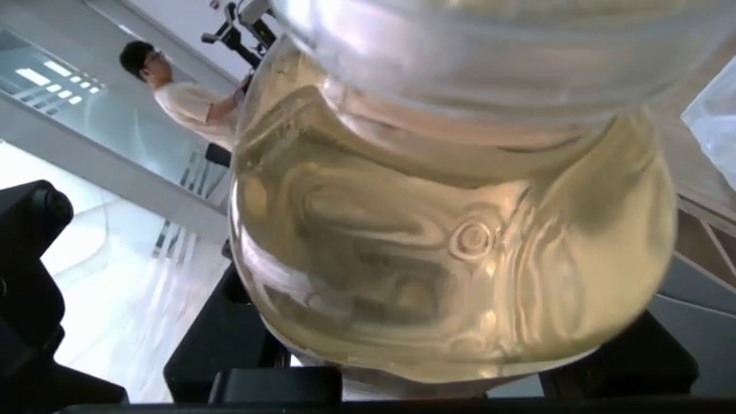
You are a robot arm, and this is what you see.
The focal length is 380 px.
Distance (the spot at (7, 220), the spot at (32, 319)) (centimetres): 5.0
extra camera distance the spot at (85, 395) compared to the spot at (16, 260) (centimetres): 4.0
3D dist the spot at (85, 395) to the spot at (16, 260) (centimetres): 9.3
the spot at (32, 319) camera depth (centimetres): 18.0
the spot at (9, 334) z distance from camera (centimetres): 16.9
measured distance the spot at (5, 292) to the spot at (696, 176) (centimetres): 62.6
